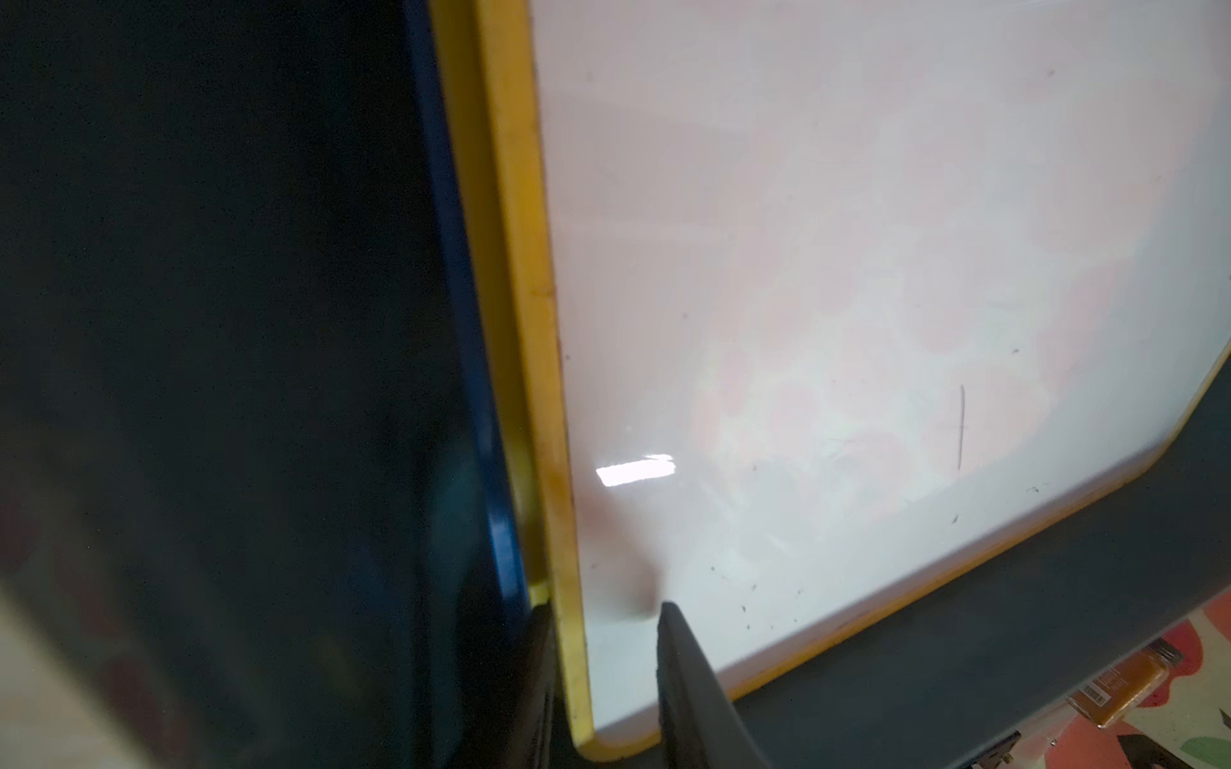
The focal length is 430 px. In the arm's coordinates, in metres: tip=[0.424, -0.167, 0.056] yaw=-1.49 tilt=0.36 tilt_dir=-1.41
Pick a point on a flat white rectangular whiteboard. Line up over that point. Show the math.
Flat white rectangular whiteboard: pixel (831, 299)
Spot straight below the gripper: (603, 604)
Gap right in the image ≈ 0.041 m
Gap up in the image ≈ 0.065 m
Image right, in the arm's axes = (cos(yaw), sin(yaw)) = (cos(-1.49), sin(-1.49)) = (0.081, -0.997)
Image up, in the arm's axes = (-sin(yaw), cos(yaw)) = (0.997, 0.081)
Move = gap right * image right + gap up * image up = 0.041 * (0.081, -0.997) + 0.065 * (0.997, 0.081) = (0.068, -0.036) m
New position = tip + move = (0.424, -0.167) + (0.068, -0.036) = (0.492, -0.203) m
Distance to move = sqrt(0.068^2 + (-0.036)^2) = 0.077 m
Lined up before the move (within 0.02 m)? 0.077 >= 0.02, so no
